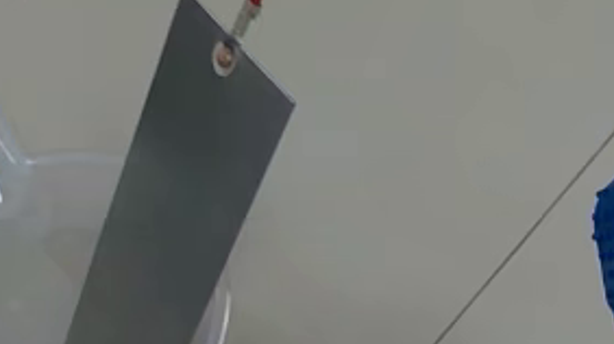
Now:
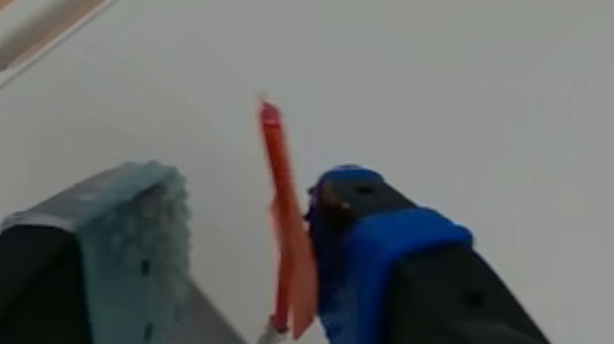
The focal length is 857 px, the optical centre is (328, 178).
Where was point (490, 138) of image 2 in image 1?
[399, 21]
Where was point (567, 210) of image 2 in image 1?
[469, 72]
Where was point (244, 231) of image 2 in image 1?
hidden
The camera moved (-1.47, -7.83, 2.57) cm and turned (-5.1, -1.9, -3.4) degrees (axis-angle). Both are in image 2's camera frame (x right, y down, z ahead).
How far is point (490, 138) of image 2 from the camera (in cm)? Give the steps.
Match in image 1: (399, 21)
Lens distortion: small
Corrected for the turn = (399, 21) rotated by (5.1, 1.9, 3.4) degrees = (441, -55)
Parallax in y = -55 - 138 = -193 px
Pixels from centre = -55 - 178 = -233 px
Depth = (focal length * move down - pixels from centre * move ahead) / parallax = (857 * (-7.83) - (-233) * 2.57) / (-193) = (-6710.31 - (-598.81)) / (-193) = -6111.5 / (-193) = 31.7 cm
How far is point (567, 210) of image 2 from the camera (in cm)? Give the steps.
Match in image 1: (469, 72)
Lens distortion: small
Corrected for the turn = (469, 72) rotated by (5.1, 1.9, 3.4) degrees = (509, 2)
Parallax in y = 2 - 210 = -208 px
Pixels from centre = 2 - 178 = -176 px
Depth = (focal length * move down - pixels from centre * move ahead) / parallax = (857 * (-7.83) - (-176) * 2.57) / (-208) = (-6710.31 - (-452.32)) / (-208) = -6257.99 / (-208) = 30.1 cm
